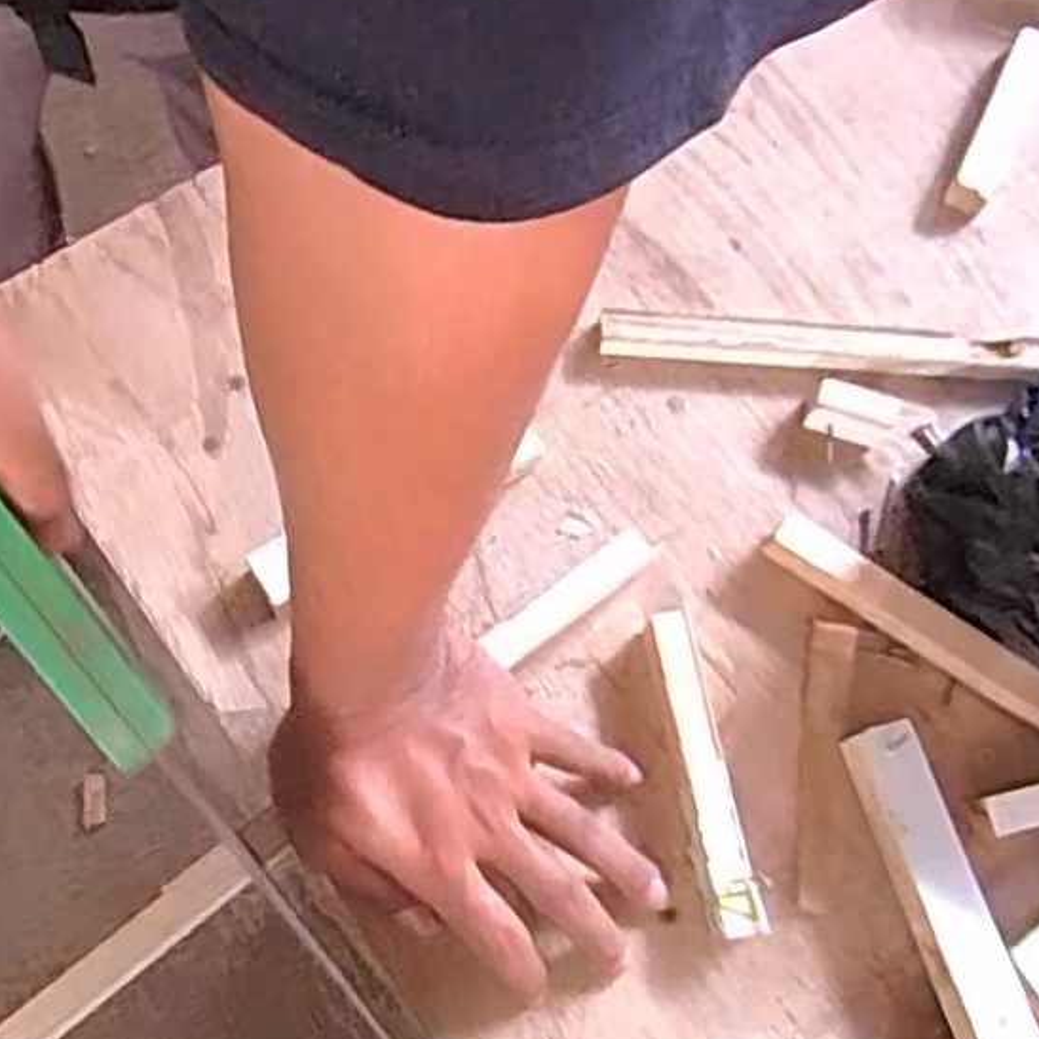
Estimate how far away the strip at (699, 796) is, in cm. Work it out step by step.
Opposite edges: (658, 614), (743, 941)
True size: about 14.8 cm
Size in pixels = sqrt((743 - 658)^2 + (941 - 614)^2) = 338 px
Focal length: about 1160 px
Depth = focal length * true size / size in pixels = 1160 * 14.8 / 338 = 50.8 cm
